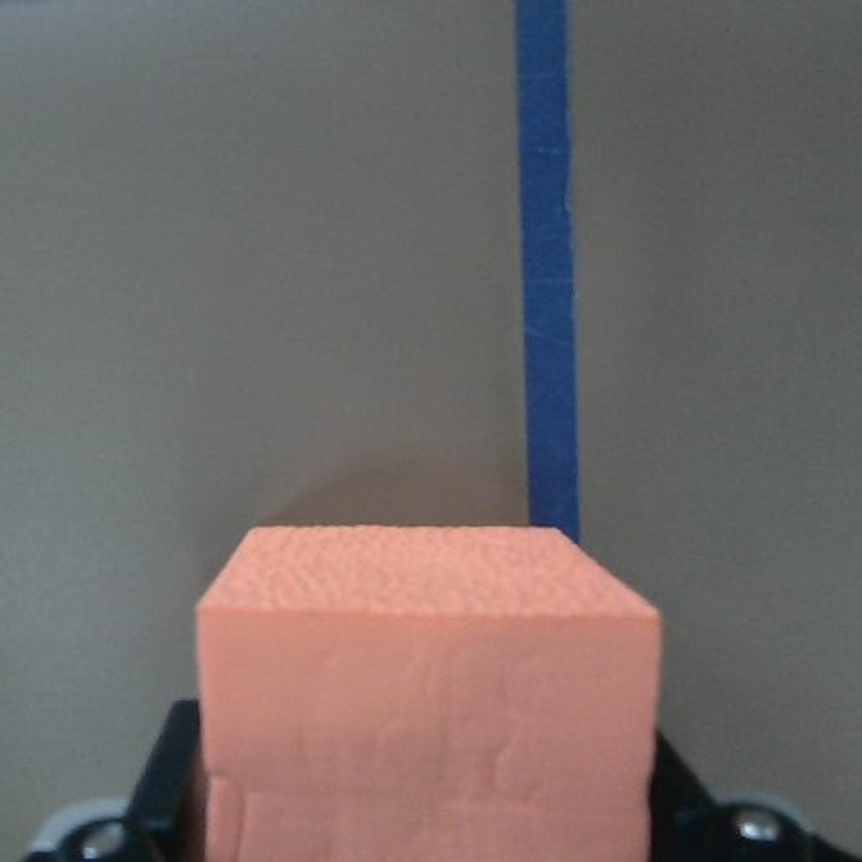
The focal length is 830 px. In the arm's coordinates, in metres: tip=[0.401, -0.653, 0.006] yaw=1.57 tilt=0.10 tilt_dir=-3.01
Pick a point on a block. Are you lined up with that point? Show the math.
Block: at (428, 690)
Where the gripper would land: (397, 720)
Error right in the image ≈ 0.002 m
Error up in the image ≈ 0.025 m
Image right, in the arm's axes = (cos(yaw), sin(yaw)) = (cos(1.57), sin(1.57)) = (0.001, 1.000)
Image up, in the arm's axes = (-sin(yaw), cos(yaw)) = (-1.000, 0.001)
Move = error right · image right + error up · image up = 0.002 · (0.001, 1.000) + 0.025 · (-1.000, 0.001) = (-0.025, 0.002) m
Target = tip + move = (0.401, -0.653) + (-0.025, 0.002) = (0.376, -0.651) m
Length of the move = √((-0.025)² + 0.002²) = 0.025 m
Lined up (within 0.02 m)? 0.025 ≥ 0.02, so no
